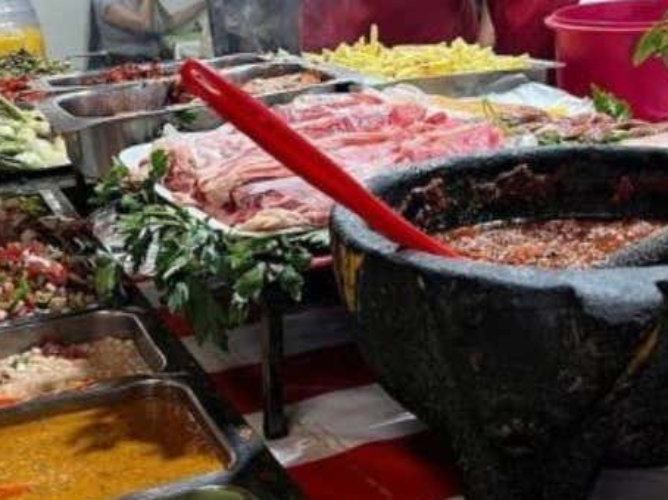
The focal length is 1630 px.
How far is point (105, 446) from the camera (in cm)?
135.3
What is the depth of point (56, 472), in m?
1.320
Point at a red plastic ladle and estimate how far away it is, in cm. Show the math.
Position in the image: (302, 156)
Edges: (181, 68), (461, 256)
Size in the image = √((461 - 181)² + (256 - 68)²) = 337 px
True size ≈ 23.9 cm
Depth = focal length · true size / size in the image = 1630 · 23.9 / 337 = 115.6 cm
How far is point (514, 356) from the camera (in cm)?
108.4
